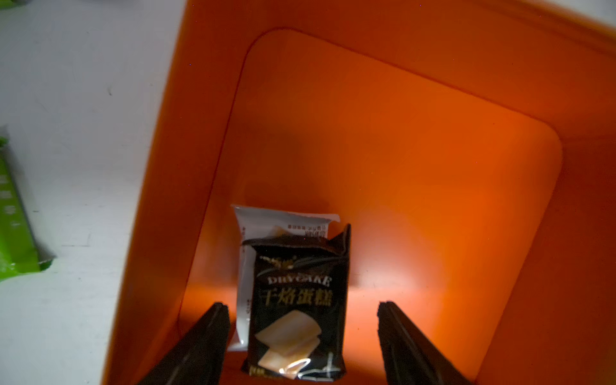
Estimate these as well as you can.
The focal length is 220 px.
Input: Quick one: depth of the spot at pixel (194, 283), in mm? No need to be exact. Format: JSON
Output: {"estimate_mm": 127}
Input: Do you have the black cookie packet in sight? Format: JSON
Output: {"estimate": true}
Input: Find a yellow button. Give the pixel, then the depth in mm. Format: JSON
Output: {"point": null, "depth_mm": null}
